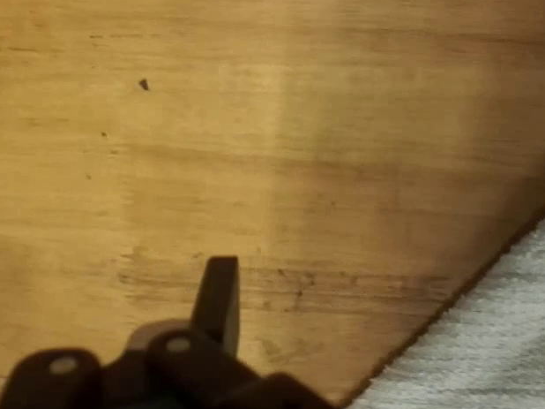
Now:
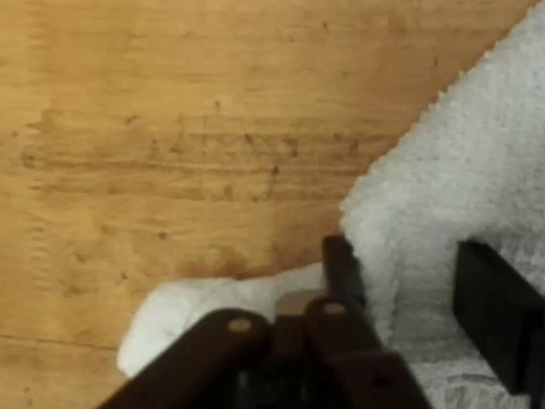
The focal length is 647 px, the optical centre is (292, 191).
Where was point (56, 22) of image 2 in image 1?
[143, 189]
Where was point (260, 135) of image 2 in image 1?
[289, 270]
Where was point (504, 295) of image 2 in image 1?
on the gripper
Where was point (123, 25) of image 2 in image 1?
[192, 194]
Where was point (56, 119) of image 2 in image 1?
[143, 253]
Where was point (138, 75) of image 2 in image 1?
[202, 227]
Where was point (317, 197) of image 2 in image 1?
[328, 311]
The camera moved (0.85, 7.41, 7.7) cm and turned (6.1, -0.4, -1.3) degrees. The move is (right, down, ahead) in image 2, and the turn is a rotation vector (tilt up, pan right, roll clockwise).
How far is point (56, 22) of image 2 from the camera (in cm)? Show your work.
Match in image 1: (143, 189)
Lens distortion: small
With the camera's turn undone = (143, 189) rotated by (-6.1, 0.4, 1.3) degrees = (146, 255)
Shift in y = 255 - 22 = 233 px
Pixels from centre = 255 - 191 = 64 px
Depth = (focal length * move down - pixels from centre * move ahead) / shift = (647 * 7.41 - 64 * 7.7) / 233 = (4794.27 - 492.8) / 233 = 4301.47 / 233 = 18.5 cm
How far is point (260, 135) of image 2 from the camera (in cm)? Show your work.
Match in image 1: (289, 270)
Lens distortion: small
With the camera's turn undone = (289, 270) rotated by (-6.1, 0.4, 1.3) degrees = (291, 341)
Shift in y = 341 - 135 = 206 px
Pixels from centre = 341 - 191 = 150 px
Depth = (focal length * move down - pixels from centre * move ahead) / shift = (647 * 7.41 - 150 * 7.7) / 206 = (4794.27 - 1155) / 206 = 3639.27 / 206 = 17.7 cm
